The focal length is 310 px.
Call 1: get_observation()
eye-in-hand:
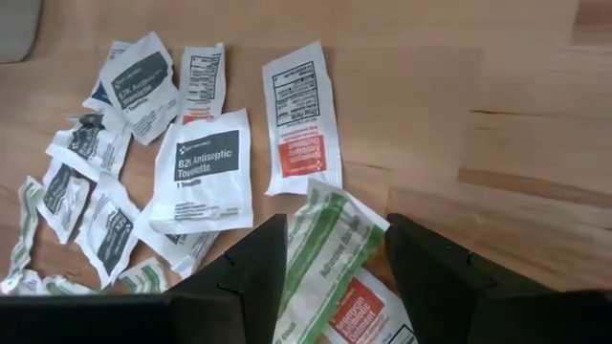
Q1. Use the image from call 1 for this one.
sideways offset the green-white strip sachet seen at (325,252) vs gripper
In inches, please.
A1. Left by 0.2 in

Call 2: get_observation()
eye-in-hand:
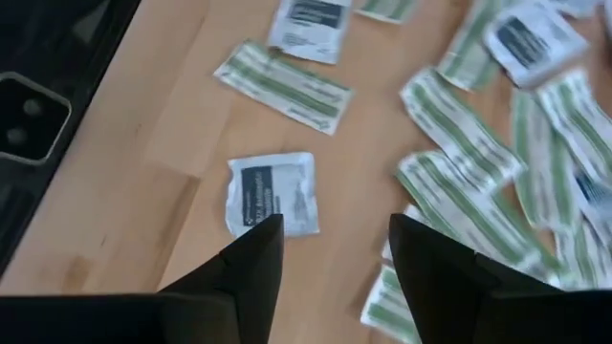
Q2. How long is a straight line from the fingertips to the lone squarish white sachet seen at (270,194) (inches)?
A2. Approximately 3.5 in

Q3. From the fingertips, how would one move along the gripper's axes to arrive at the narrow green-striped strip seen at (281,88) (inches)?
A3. Left by 1.2 in; up by 1.4 in; forward by 4.6 in

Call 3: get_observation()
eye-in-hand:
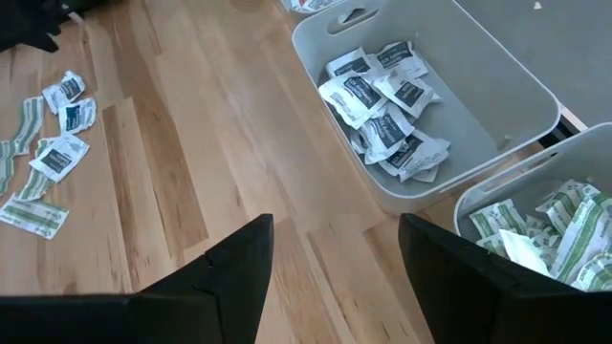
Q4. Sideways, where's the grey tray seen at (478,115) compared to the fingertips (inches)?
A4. Right by 5.8 in

